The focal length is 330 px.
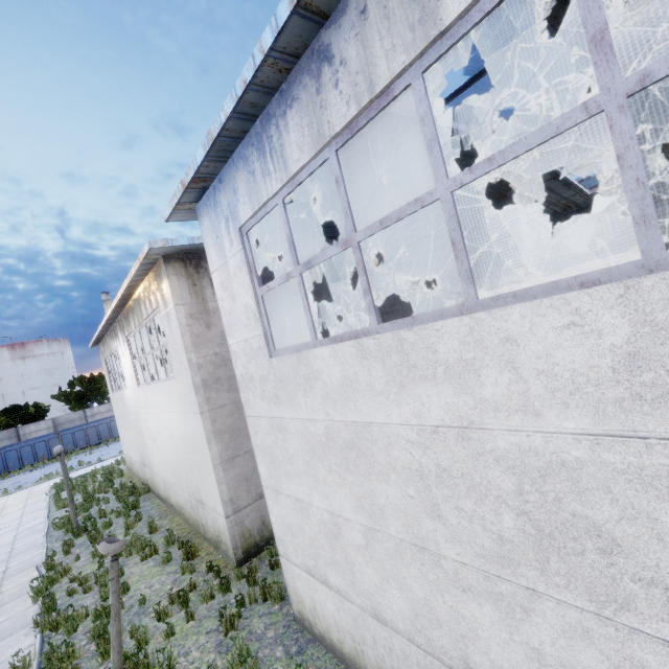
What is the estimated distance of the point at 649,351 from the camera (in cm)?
194

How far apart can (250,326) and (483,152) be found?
7.52m

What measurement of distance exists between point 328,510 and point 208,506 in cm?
592

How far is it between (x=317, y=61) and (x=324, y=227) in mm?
4430

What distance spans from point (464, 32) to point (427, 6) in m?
0.39

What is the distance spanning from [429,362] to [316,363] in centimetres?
170

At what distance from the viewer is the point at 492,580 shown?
298 centimetres

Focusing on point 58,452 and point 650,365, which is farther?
point 58,452

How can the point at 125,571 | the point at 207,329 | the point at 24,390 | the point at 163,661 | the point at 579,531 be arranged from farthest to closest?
the point at 24,390, the point at 125,571, the point at 207,329, the point at 163,661, the point at 579,531

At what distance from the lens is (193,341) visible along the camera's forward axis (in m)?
8.45

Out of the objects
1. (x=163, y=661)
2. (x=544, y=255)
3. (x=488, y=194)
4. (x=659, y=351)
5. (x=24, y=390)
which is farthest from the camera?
(x=24, y=390)

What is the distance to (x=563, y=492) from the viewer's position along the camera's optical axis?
2.42m

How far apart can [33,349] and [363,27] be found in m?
78.3

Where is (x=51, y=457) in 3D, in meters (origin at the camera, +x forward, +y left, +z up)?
(31.62, 26.73, -11.61)

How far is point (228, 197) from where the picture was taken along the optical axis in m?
5.30

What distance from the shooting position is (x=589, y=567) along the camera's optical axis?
2.38 metres

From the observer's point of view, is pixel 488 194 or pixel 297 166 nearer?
pixel 297 166

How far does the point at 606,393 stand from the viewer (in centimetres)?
213

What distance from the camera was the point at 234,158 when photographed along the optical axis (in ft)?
16.3

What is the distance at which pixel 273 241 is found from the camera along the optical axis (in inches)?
279

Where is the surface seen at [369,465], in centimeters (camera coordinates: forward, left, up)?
(393, -41, -154)

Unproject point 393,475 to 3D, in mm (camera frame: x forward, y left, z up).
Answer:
(3666, -647, -1541)

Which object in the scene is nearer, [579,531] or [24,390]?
[579,531]
